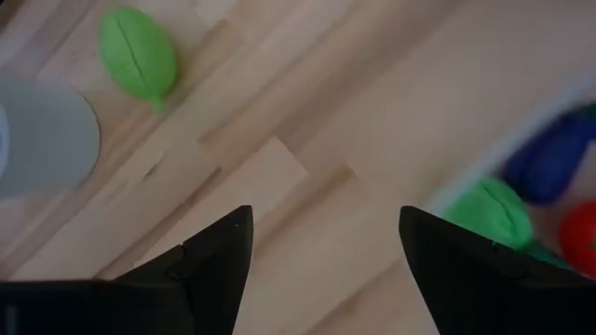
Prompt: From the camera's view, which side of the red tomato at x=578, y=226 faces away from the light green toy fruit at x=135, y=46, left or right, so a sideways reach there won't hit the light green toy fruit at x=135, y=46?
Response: Right.

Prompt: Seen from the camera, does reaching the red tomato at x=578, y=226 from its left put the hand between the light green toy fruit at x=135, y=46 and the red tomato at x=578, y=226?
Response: Yes.

